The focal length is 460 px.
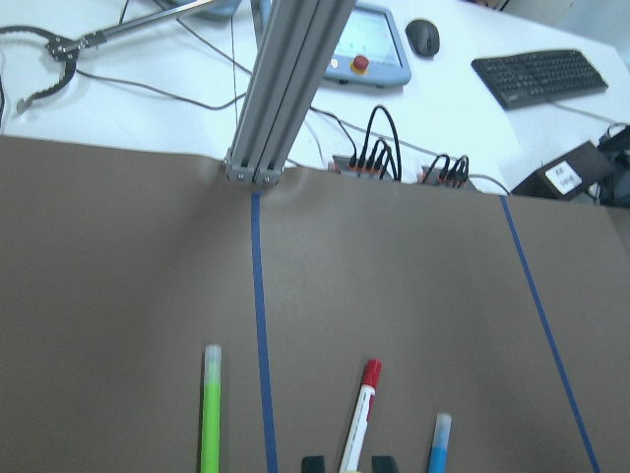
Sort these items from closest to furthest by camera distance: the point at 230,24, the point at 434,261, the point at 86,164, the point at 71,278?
the point at 71,278
the point at 86,164
the point at 434,261
the point at 230,24

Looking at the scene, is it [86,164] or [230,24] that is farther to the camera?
[230,24]

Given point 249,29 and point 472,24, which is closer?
point 249,29

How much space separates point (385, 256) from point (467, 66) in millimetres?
690

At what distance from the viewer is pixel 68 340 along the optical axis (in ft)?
1.366

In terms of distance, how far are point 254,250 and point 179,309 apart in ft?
0.356

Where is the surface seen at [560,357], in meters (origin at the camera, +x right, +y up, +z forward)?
(0.326, -0.158, 0.605)

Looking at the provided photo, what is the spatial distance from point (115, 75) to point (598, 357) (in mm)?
820

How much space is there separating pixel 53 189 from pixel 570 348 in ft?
2.188

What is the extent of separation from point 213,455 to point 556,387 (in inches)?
17.08

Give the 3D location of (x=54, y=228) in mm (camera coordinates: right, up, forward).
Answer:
(-263, 10, 461)

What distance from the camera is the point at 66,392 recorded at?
39.6 cm

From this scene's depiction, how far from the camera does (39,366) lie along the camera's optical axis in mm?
399

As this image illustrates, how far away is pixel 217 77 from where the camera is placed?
2.560 feet

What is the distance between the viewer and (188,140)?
699mm

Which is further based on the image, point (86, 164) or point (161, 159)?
point (161, 159)

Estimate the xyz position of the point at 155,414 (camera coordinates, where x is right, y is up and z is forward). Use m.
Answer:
(-0.144, -0.158, 0.411)

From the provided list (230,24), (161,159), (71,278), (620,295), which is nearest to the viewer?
(71,278)

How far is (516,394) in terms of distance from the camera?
55.2cm

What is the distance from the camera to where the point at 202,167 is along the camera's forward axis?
1.821 ft

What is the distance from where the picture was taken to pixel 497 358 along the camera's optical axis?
56.9cm

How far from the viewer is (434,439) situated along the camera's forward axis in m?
0.482

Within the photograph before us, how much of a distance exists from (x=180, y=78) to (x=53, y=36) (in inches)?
7.41
